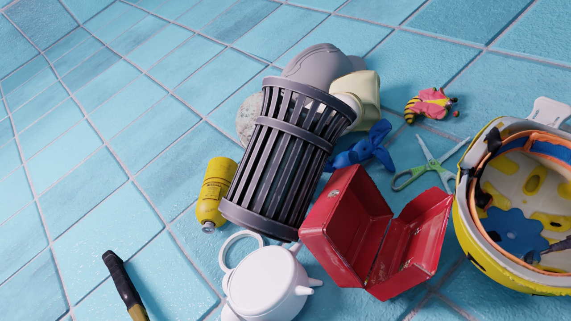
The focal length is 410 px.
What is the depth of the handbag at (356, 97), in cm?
85.8
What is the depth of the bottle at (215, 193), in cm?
84.6
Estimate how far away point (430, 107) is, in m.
0.781
